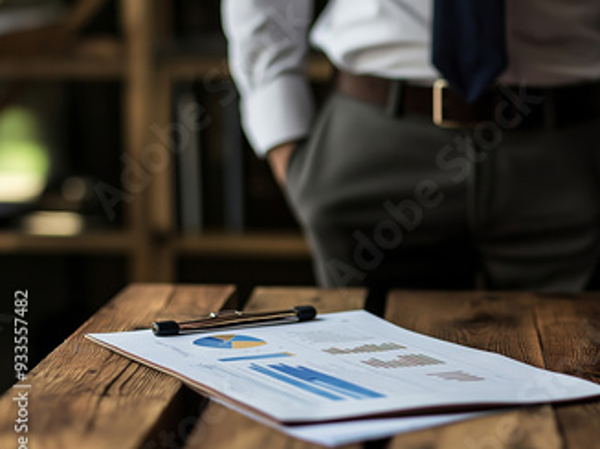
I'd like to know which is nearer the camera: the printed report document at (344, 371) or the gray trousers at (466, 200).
printed report document

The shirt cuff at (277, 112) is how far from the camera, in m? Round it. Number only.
1.7

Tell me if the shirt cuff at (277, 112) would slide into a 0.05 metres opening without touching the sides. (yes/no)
No

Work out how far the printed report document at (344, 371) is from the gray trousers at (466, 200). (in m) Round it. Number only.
0.5

